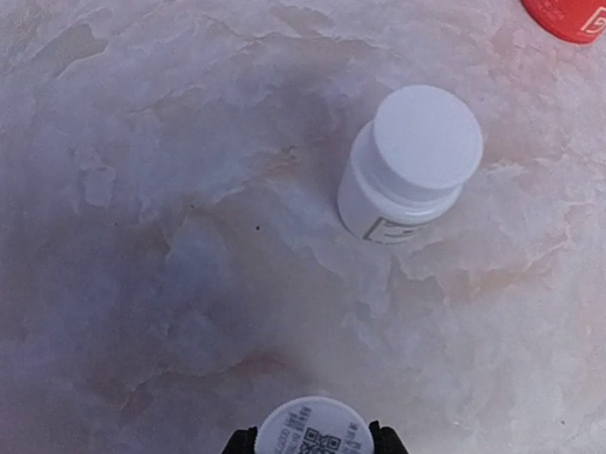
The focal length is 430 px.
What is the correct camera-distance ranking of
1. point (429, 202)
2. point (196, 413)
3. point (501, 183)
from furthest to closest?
1. point (501, 183)
2. point (196, 413)
3. point (429, 202)

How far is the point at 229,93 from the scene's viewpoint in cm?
16.6

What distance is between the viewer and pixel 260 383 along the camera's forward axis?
0.455ft

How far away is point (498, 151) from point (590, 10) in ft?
0.308

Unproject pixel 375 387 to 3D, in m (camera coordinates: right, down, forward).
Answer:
(0.025, 0.055, 0.139)

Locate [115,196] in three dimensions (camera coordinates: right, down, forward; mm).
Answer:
(-72, -12, 154)

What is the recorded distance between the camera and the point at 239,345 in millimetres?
142

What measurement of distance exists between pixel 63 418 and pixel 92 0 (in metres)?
0.195

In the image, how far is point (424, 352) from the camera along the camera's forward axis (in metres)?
0.143

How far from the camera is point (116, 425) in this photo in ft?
0.434

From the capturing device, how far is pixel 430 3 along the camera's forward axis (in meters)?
0.183

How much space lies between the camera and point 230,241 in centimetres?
15.1

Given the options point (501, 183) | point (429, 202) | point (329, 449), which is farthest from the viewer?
point (501, 183)

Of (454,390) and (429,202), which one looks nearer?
(429,202)

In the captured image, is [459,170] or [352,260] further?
[352,260]

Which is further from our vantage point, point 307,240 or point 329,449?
point 307,240

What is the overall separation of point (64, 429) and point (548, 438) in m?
0.188

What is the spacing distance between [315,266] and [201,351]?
1.95 inches

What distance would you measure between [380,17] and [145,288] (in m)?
0.154

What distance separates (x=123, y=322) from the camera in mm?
142

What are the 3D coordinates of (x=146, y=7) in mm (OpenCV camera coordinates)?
(-76, -106, 178)

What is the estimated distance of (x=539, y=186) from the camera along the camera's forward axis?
0.160 m
